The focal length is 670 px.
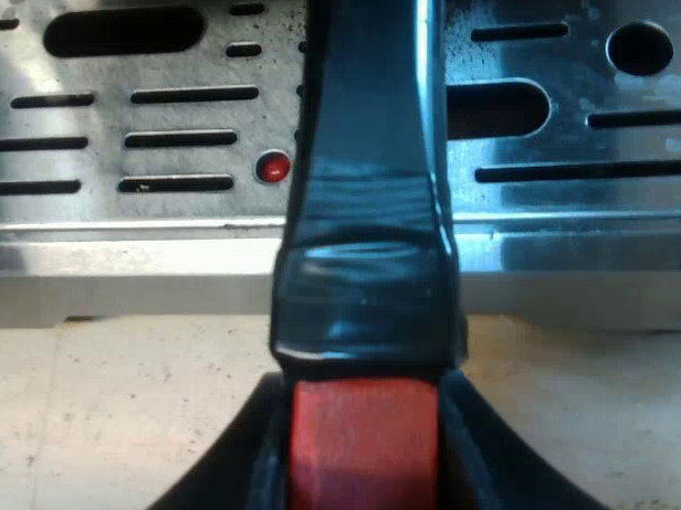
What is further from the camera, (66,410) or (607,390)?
(66,410)

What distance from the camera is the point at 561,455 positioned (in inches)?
8.76

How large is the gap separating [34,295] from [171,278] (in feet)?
0.17

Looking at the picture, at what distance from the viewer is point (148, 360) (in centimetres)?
25.5

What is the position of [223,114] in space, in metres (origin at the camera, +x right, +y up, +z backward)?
(-0.037, 0.045, -0.219)

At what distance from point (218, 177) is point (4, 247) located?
0.07 m

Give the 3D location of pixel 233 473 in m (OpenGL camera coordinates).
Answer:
(-0.012, -0.024, -0.075)

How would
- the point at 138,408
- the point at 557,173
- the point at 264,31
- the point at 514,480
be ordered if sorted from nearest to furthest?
the point at 514,480 → the point at 557,173 → the point at 264,31 → the point at 138,408

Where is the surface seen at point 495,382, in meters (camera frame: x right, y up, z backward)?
(0.054, -0.044, -0.233)

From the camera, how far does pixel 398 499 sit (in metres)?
0.09

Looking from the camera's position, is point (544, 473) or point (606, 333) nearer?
point (544, 473)

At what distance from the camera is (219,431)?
0.793 feet

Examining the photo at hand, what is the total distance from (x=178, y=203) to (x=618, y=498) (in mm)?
168

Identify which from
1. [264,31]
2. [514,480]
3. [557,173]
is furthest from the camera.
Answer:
[264,31]

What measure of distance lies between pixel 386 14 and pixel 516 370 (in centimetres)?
16.1

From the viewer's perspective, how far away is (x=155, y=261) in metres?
0.21

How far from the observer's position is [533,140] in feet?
0.65

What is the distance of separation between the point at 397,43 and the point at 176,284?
0.13 m

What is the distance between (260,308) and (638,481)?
0.14 meters

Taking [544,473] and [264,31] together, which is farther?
[264,31]

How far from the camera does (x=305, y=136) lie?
0.326 feet

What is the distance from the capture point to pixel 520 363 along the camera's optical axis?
0.23 meters

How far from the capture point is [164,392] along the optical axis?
25.0cm
